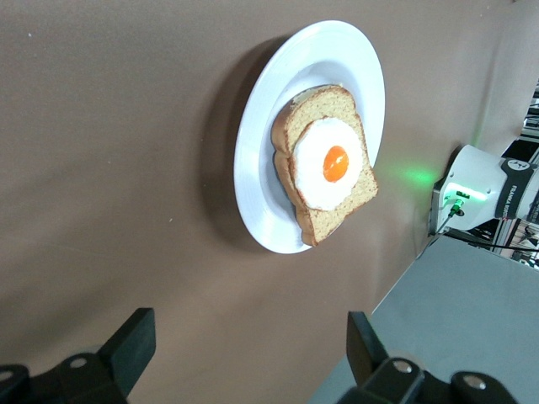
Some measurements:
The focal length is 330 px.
Question: Need to move the gripper away from the plate located at 330,52 — which way sideways should it go?
Answer: Left.

Question: How should the gripper move laterally to line up with the egg slice: to the right or to the left?
Answer: Right.

Question: Which vertical direction in the frame gets the egg slice over to the plate located at 330,52?
Answer: Up.

